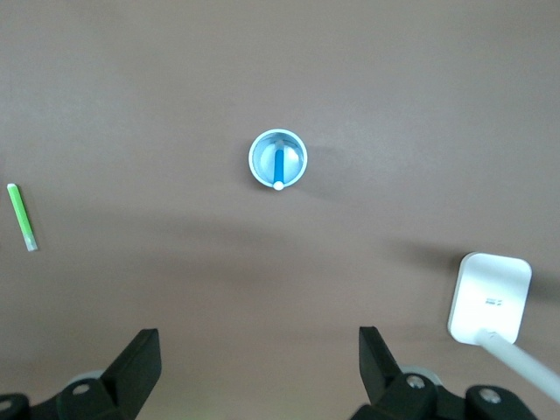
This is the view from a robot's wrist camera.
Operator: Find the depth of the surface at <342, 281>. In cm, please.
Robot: about 62.9 cm
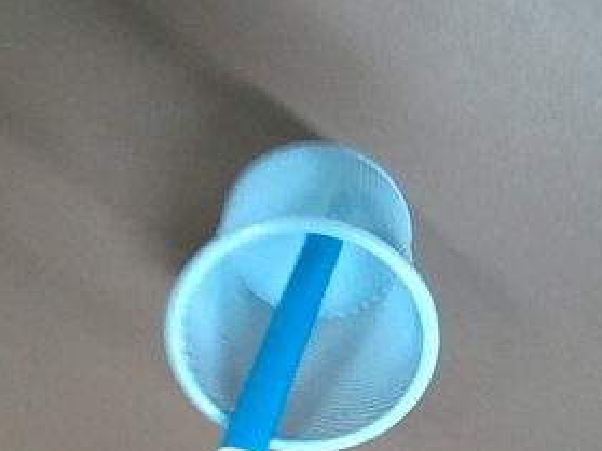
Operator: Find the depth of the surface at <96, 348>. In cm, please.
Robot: about 39.4 cm
